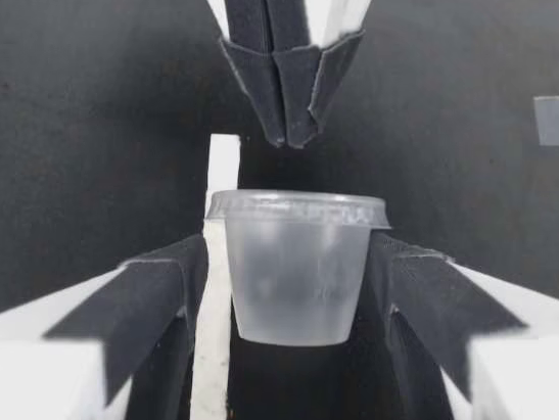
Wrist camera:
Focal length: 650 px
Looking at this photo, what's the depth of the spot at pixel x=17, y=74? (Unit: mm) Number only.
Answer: 201
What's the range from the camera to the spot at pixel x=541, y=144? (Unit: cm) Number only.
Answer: 20.0
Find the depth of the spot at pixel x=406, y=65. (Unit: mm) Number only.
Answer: 208
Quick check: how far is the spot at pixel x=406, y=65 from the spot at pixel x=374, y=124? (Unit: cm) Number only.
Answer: 2.4
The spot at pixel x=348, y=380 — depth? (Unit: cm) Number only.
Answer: 17.2
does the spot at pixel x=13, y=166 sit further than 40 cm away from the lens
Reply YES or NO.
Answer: NO
